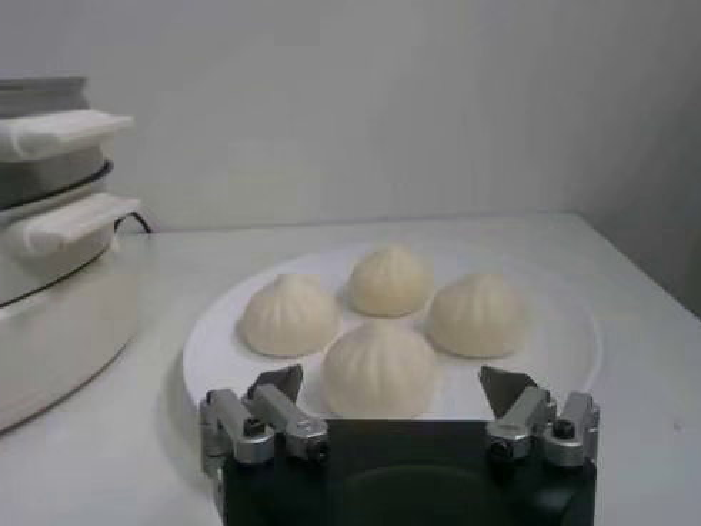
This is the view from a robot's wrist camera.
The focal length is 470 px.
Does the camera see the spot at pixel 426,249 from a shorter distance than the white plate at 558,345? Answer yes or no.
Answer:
No
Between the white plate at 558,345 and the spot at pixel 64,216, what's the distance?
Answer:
About 0.35 metres
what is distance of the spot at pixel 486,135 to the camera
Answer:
About 0.63 metres
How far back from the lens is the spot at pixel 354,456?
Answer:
About 0.14 metres
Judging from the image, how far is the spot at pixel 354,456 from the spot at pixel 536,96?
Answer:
About 0.58 metres
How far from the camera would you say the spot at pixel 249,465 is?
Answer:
About 0.14 metres
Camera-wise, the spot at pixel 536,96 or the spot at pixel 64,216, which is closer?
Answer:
The spot at pixel 64,216
